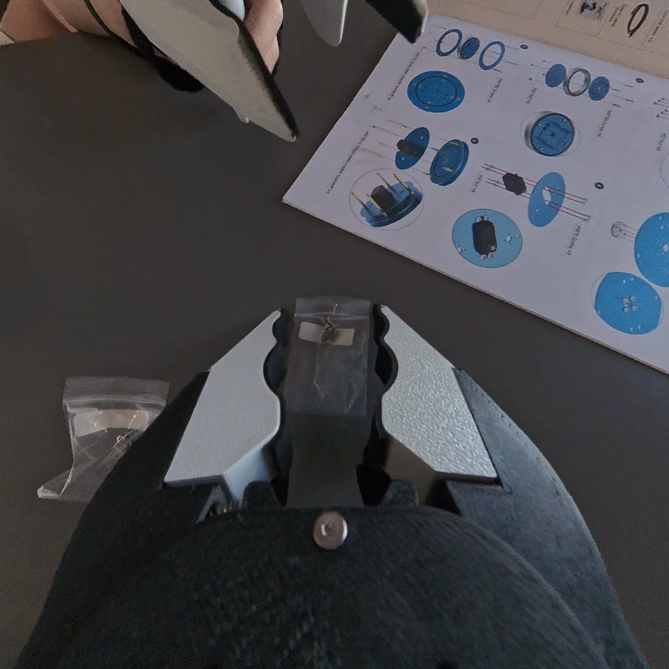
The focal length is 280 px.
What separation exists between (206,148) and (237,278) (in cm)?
10.4

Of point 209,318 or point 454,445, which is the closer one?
point 454,445

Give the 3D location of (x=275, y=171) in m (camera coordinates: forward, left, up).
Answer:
(0.185, 0.039, 0.108)

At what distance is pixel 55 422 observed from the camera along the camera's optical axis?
14.3 cm

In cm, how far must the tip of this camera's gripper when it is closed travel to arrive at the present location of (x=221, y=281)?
6.8

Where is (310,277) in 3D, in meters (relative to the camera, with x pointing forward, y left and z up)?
(0.163, 0.014, 0.033)

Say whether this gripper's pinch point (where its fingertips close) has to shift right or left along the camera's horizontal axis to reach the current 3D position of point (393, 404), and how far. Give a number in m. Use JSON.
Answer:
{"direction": "right", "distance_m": 0.018}

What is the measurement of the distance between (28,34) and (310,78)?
24.8 centimetres

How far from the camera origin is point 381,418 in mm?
76

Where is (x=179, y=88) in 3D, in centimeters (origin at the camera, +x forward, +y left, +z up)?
(18.4, 10.2, 16.1)

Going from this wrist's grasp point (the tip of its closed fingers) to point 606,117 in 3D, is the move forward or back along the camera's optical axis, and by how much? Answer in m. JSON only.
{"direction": "forward", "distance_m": 0.033}

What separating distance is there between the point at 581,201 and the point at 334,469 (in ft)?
0.69

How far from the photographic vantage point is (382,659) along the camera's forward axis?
37 mm

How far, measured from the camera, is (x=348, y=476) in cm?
13.2

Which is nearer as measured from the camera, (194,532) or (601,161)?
(194,532)

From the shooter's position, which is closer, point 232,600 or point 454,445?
point 232,600

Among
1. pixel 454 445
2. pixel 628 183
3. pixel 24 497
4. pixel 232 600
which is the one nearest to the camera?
pixel 232 600

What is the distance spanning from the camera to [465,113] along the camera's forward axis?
0.19 m

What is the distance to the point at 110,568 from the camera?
0.05 m

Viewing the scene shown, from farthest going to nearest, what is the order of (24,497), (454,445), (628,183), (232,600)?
(628,183), (24,497), (454,445), (232,600)

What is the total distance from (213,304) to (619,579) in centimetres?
22.7

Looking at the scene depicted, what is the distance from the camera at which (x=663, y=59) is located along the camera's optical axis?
0.635 feet

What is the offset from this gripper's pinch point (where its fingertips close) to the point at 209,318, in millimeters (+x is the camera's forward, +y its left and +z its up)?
(4, 68, -4)

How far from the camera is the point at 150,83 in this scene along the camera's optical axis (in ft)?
0.70

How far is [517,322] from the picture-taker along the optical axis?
0.498 feet

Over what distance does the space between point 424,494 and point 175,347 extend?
14.2 centimetres

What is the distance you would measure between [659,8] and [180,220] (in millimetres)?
355
